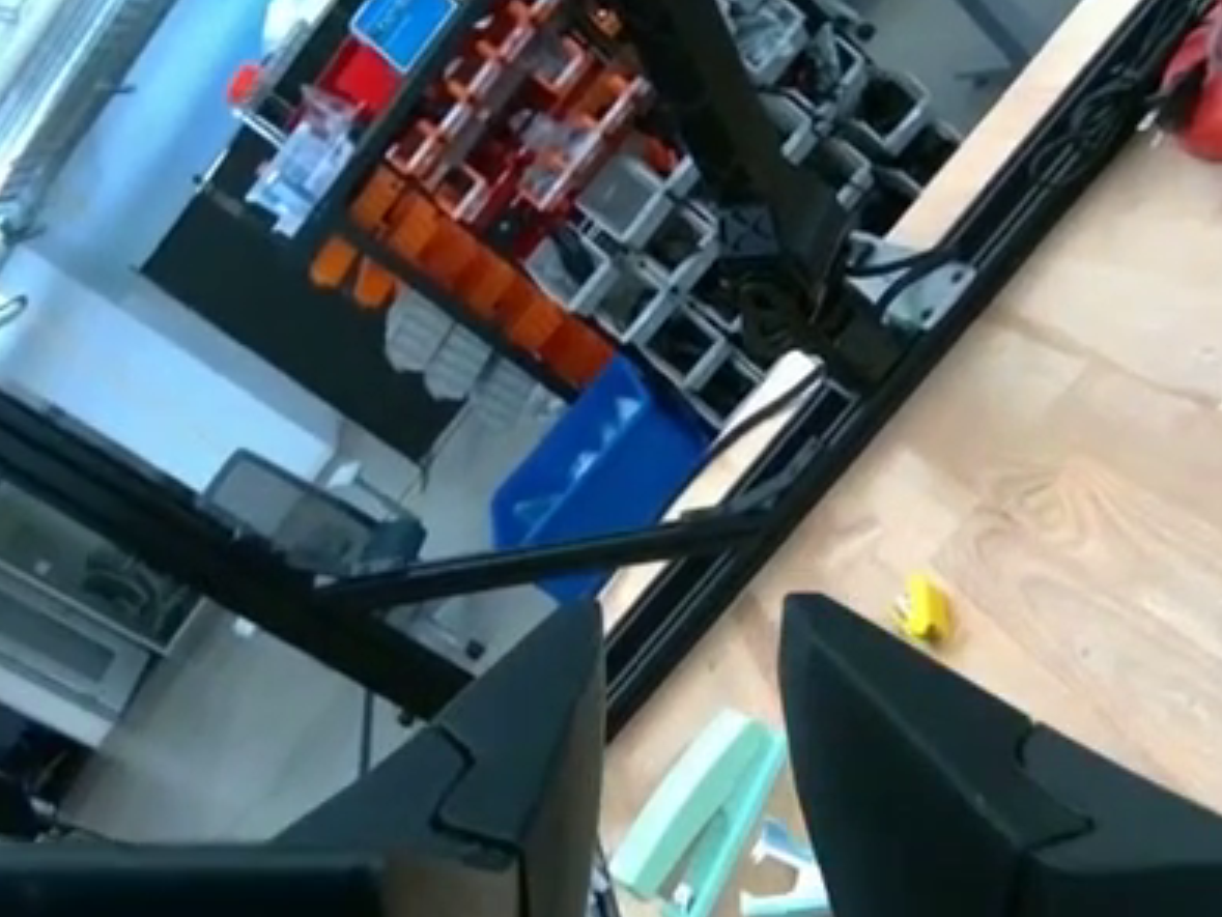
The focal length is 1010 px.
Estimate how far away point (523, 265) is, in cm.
242.6
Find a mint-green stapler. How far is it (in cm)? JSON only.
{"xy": [673, 859], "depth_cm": 53.6}
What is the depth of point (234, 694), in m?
5.07
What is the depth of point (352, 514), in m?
3.52
